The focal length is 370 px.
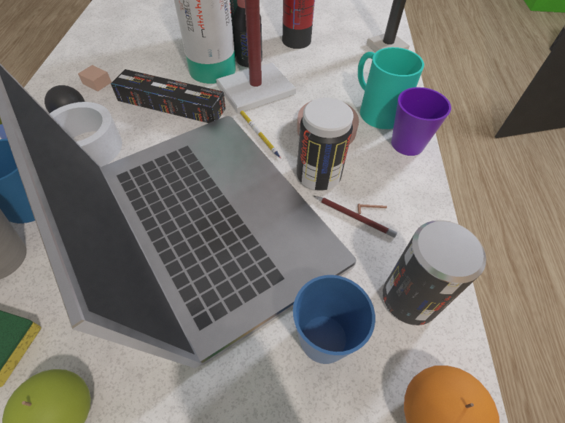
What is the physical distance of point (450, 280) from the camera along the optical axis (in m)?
0.32

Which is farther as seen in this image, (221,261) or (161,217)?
(161,217)

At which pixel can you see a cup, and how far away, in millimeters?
(414, 127), 517 millimeters

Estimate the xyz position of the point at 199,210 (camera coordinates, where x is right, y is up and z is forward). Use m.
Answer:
(-0.111, 0.001, 0.486)

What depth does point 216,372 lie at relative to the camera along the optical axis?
0.38m

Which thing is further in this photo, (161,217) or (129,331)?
(161,217)

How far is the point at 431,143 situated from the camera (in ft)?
1.93

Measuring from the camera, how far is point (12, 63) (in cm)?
225.0

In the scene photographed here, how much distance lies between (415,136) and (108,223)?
1.379 ft

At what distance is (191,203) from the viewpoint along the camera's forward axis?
0.49 meters

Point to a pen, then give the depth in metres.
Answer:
[357, 216], 0.492 metres

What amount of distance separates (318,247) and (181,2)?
427mm

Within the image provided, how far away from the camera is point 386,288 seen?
418 millimetres

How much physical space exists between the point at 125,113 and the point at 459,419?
0.61 metres

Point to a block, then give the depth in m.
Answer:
(95, 78), 0.632 m

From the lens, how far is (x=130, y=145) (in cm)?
57.0

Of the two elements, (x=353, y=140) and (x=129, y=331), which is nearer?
(x=129, y=331)

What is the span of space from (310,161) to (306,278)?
0.15 metres

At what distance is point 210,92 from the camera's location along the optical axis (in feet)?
1.95

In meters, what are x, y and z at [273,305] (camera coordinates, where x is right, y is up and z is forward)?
(-0.011, -0.106, 0.413)
